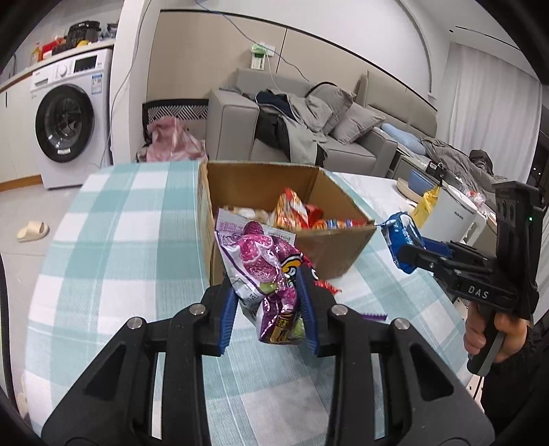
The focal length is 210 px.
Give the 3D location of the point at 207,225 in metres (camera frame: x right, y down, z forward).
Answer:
(-0.067, 0.012, 0.222)

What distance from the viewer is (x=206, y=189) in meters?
0.23

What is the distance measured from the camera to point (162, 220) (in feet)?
1.06

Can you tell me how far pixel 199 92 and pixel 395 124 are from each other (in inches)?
85.45

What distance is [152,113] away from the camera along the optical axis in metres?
1.32

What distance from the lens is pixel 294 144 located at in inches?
42.64

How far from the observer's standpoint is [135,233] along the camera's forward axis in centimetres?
28.5

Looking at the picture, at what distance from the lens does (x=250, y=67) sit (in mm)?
1375

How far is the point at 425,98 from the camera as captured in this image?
210.4cm

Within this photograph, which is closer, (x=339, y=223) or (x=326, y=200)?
(x=339, y=223)

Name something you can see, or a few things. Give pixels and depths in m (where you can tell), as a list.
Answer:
- brown cardboard box (275, 192)
- shiny purple candy bag (261, 264): 0.107 m

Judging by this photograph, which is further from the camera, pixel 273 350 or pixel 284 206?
pixel 284 206

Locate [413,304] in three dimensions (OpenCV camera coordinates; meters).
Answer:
(0.247, 0.153, 0.272)

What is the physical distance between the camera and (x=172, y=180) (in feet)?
1.40

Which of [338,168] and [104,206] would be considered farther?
[338,168]

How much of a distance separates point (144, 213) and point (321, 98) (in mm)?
1437

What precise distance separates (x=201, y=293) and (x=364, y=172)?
5.021 feet

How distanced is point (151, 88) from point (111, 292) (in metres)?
1.67
